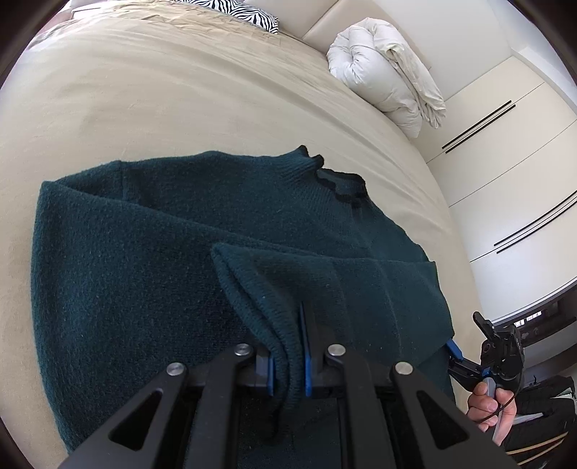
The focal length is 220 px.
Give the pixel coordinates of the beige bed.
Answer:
(144, 90)

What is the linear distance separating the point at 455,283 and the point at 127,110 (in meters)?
0.709

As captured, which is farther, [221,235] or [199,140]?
[199,140]

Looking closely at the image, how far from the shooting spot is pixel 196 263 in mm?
105

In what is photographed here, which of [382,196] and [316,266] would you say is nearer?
[316,266]

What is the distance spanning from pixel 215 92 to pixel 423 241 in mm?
441

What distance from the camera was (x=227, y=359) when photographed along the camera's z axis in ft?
0.230

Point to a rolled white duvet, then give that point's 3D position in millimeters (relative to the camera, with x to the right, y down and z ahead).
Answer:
[386, 75], at (444, -795, 699)

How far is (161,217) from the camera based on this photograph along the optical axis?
0.332 ft

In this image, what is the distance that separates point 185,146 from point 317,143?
0.645 feet

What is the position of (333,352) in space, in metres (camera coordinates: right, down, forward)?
(0.016, 0.038, 0.075)

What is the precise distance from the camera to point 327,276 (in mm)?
142

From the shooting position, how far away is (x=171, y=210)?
112 millimetres

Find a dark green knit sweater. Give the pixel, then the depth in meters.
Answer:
[151,260], 0.093 meters

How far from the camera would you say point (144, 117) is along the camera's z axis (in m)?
0.132

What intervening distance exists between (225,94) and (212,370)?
27.8cm

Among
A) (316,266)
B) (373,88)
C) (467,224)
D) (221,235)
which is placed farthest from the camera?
(467,224)

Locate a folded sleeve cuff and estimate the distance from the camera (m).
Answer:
(267, 307), 0.098 m

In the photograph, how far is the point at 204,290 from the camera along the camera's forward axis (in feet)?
0.337

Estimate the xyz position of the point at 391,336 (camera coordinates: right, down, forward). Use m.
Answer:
(0.088, 0.074, 0.163)

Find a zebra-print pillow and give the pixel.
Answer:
(234, 11)

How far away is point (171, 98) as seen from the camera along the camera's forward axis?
0.521ft
